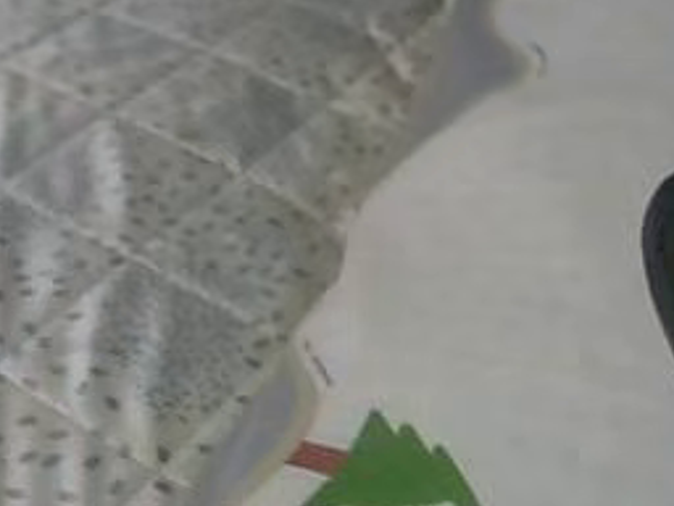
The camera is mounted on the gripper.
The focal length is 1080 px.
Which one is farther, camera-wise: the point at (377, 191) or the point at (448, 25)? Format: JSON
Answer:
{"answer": "point at (448, 25)"}
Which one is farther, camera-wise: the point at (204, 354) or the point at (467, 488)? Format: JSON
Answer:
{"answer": "point at (204, 354)"}
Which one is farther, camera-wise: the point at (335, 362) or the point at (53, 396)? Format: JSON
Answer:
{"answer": "point at (53, 396)"}
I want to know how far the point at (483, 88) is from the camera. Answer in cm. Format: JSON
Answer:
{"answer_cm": 45.5}
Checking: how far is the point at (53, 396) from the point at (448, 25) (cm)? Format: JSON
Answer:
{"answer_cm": 26.1}
